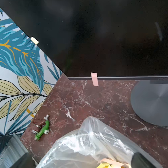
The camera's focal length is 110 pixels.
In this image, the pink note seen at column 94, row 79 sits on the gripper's right.
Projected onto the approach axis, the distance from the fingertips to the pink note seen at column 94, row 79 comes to 31 cm.
